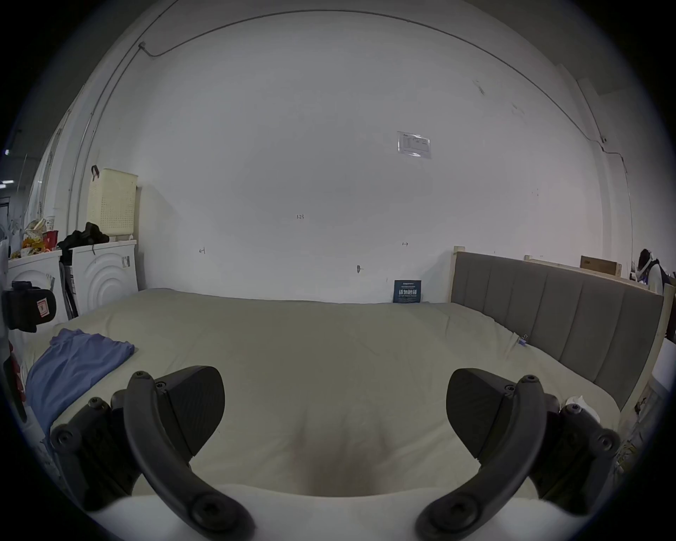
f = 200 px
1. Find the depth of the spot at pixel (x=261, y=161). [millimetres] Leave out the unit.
1010
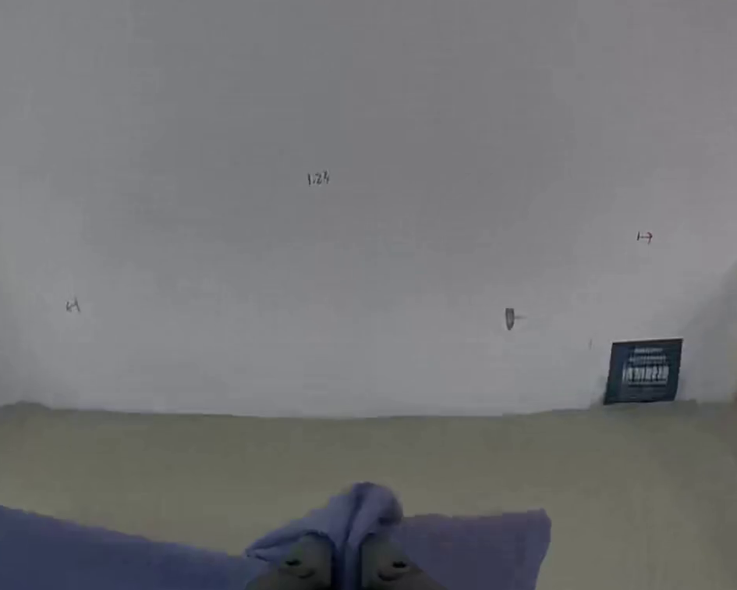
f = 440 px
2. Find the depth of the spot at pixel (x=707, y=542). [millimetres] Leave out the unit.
426
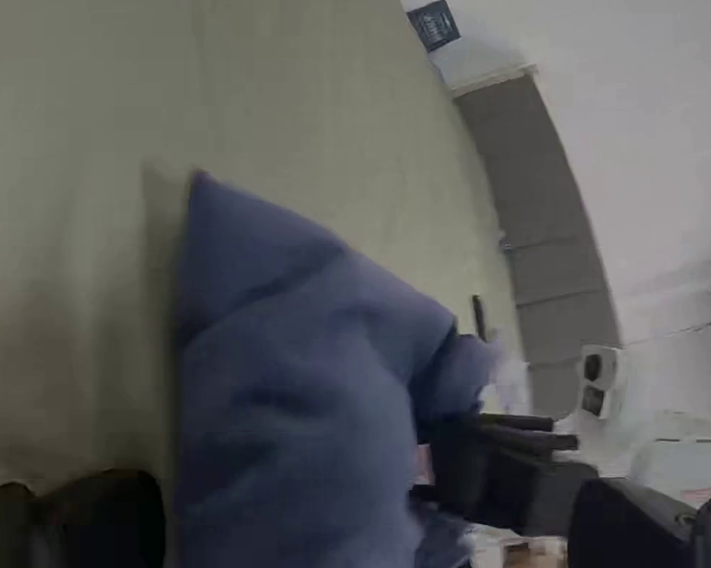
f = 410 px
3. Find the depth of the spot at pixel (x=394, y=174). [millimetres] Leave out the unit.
354
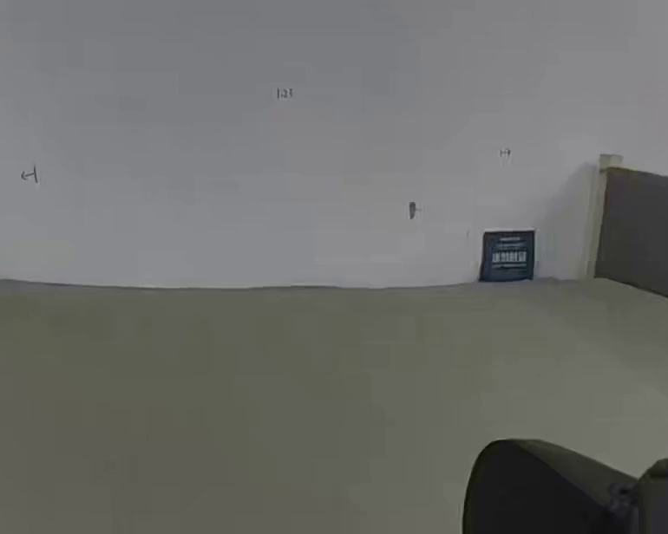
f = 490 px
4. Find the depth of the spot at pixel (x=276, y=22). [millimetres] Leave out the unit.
1066
